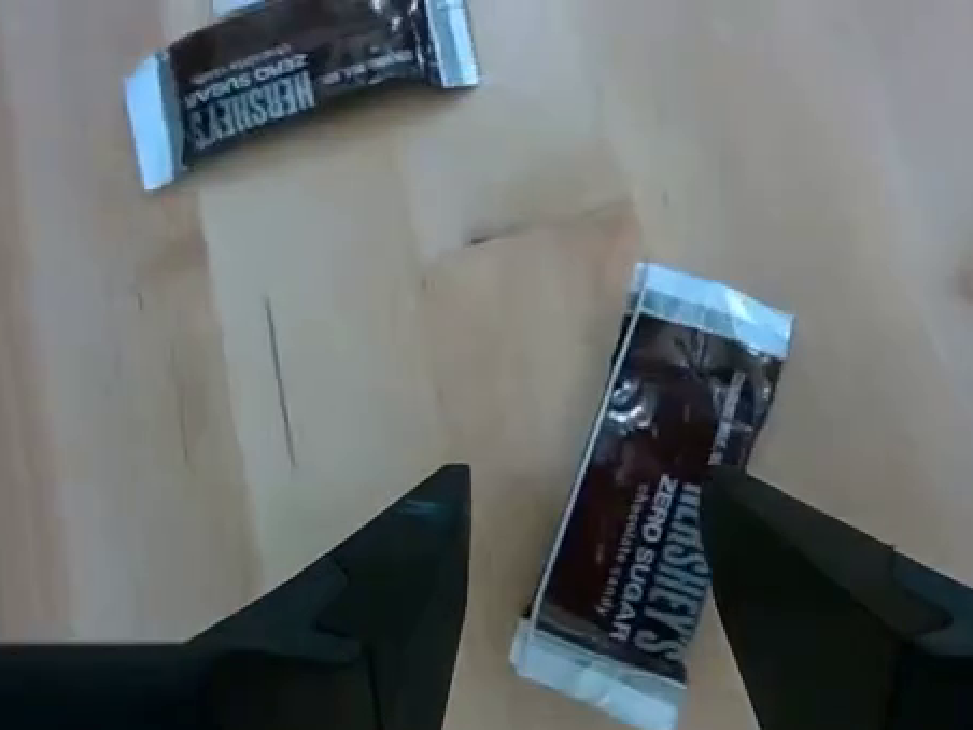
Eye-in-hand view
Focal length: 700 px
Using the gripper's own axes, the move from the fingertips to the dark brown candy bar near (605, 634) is 1 mm right, 26 mm down and 1 mm forward.
